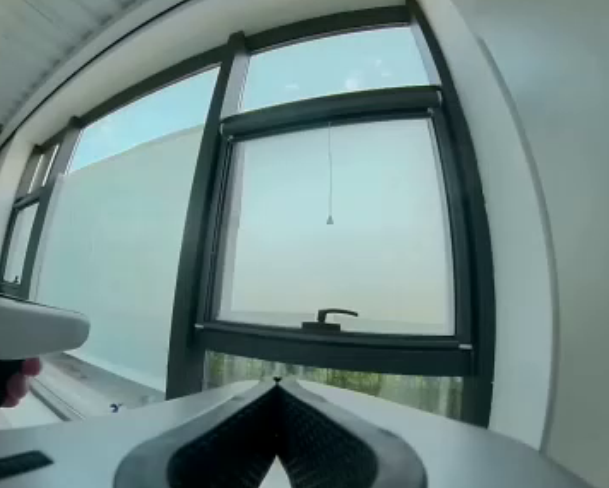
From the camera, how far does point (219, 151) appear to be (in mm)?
971

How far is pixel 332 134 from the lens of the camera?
959 mm

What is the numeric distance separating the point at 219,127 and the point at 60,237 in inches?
55.99

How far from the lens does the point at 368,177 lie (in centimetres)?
87.6

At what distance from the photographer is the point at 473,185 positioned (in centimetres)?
66.3

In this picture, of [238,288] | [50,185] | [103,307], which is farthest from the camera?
[50,185]

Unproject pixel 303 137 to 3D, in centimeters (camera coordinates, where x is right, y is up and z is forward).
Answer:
(0.1, 42.0, 98.6)

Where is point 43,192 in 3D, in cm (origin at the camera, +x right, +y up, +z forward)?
(-211.9, 45.0, 149.8)

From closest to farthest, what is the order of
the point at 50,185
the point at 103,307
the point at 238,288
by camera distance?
the point at 238,288, the point at 103,307, the point at 50,185

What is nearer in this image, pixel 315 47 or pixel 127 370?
pixel 127 370

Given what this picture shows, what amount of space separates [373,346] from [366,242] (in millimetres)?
320

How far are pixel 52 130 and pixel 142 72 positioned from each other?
1.390 meters

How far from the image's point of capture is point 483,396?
518 millimetres

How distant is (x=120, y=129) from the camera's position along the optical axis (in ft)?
4.682

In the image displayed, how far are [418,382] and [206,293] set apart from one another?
731mm

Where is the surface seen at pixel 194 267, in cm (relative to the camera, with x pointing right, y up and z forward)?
(-37.3, -8.1, 82.3)

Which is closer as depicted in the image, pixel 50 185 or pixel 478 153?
pixel 478 153

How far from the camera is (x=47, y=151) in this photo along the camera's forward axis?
5.830 ft

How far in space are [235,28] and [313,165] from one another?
1.004 m

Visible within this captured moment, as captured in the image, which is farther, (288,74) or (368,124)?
(288,74)

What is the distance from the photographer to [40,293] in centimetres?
126.8

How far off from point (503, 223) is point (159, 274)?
1.166m

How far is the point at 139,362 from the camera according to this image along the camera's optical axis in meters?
0.897
